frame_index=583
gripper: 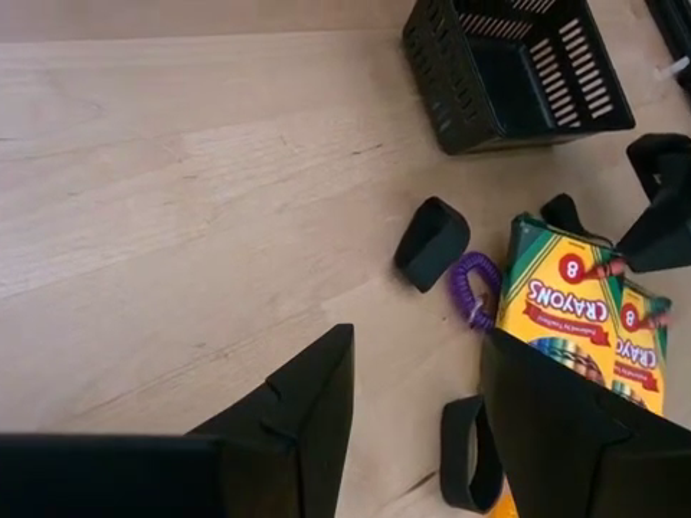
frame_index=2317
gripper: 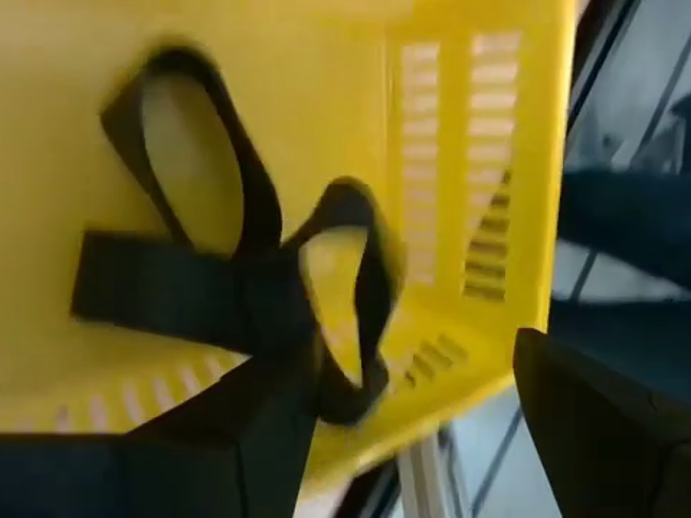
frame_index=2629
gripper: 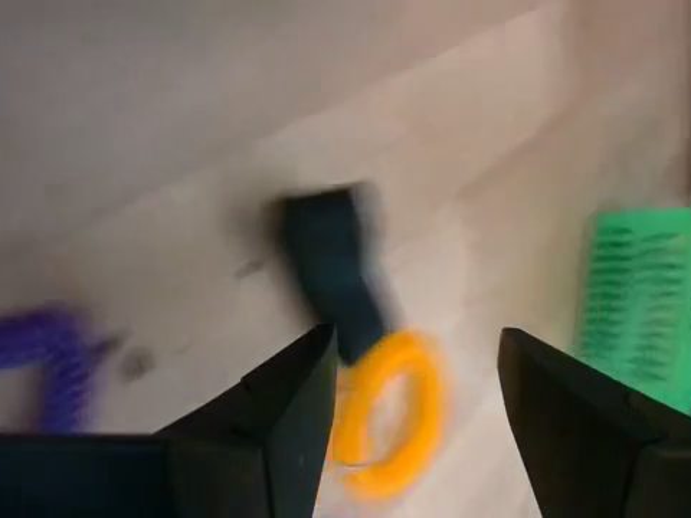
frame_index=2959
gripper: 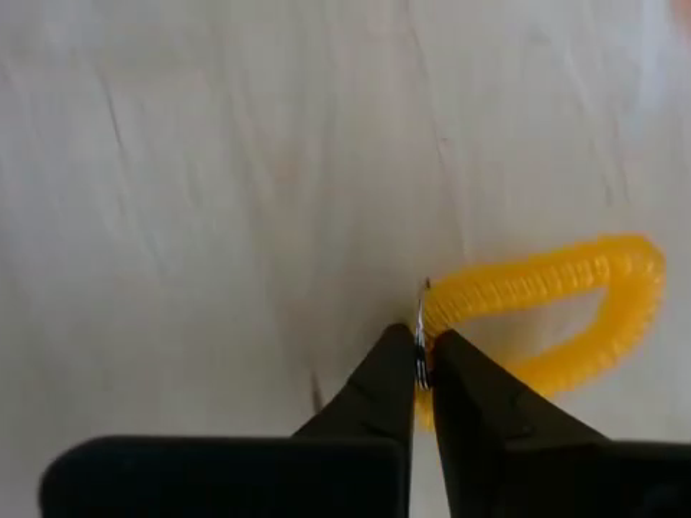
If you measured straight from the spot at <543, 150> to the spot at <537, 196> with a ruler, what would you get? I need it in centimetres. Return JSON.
{"result_cm": 1.0}

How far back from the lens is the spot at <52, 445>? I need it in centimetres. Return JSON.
{"result_cm": 8.8}

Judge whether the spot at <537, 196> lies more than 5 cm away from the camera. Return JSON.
{"result": true}

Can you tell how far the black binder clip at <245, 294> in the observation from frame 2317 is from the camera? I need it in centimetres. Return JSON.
{"result_cm": 11.0}

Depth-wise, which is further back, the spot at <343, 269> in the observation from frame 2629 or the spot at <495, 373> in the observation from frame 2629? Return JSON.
{"result": "spot at <495, 373> in the observation from frame 2629"}

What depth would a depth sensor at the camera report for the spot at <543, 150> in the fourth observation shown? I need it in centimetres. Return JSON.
{"result_cm": 9.8}

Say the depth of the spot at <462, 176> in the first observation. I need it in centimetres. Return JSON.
{"result_cm": 30.6}

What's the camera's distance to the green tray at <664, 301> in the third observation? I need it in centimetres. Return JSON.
{"result_cm": 23.2}

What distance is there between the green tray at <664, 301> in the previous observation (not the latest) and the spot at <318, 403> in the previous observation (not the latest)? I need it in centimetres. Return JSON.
{"result_cm": 22.6}

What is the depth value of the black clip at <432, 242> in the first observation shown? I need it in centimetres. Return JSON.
{"result_cm": 24.6}

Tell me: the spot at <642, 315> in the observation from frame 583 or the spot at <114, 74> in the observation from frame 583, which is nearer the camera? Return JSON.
{"result": "spot at <114, 74> in the observation from frame 583"}

